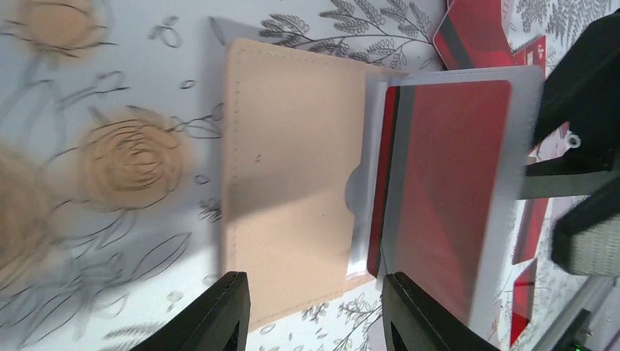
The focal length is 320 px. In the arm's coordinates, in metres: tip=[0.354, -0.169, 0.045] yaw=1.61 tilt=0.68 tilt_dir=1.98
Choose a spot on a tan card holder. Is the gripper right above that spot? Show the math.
Tan card holder: at (293, 128)
Going straight down, the gripper lands at: (270, 254)
Error right in the image ≈ 0.011 m
Error up in the image ≈ 0.046 m
Image right, in the arm's axes = (cos(yaw), sin(yaw)) = (cos(1.61), sin(1.61)) = (-0.039, 0.999)
Image up, in the arm's axes = (-sin(yaw), cos(yaw)) = (-0.999, -0.039)
Move = error right * image right + error up * image up = 0.011 * (-0.039, 0.999) + 0.046 * (-0.999, -0.039) = (-0.046, 0.009) m
Goal = tip + move = (0.354, -0.169) + (-0.046, 0.009) = (0.308, -0.160) m
Distance to move = sqrt((-0.046)^2 + 0.009^2) = 0.047 m
Lined up (within 0.02 m)? 0.047 >= 0.02, so no
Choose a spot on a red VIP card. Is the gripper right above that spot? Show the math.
Red VIP card: at (470, 40)
Going straight down, the gripper lands at: (270, 254)
Error right in the image ≈ 0.132 m
Error up in the image ≈ 0.088 m
Image right, in the arm's axes = (cos(yaw), sin(yaw)) = (cos(1.61), sin(1.61)) = (-0.039, 0.999)
Image up, in the arm's axes = (-sin(yaw), cos(yaw)) = (-0.999, -0.039)
Move = error right * image right + error up * image up = 0.132 * (-0.039, 0.999) + 0.088 * (-0.999, -0.039) = (-0.093, 0.128) m
Goal = tip + move = (0.354, -0.169) + (-0.093, 0.128) = (0.261, -0.041) m
Distance to move = sqrt((-0.093)^2 + 0.128^2) = 0.158 m
Lined up (within 0.02 m)? 0.158 >= 0.02, so no
